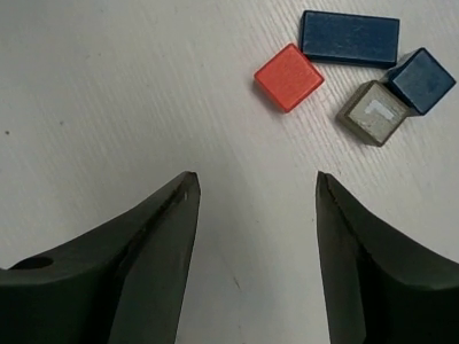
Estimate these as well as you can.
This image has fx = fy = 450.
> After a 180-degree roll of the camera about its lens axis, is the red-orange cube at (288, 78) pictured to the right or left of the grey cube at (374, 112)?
right
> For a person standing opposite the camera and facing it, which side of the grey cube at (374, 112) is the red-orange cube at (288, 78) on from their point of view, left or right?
right
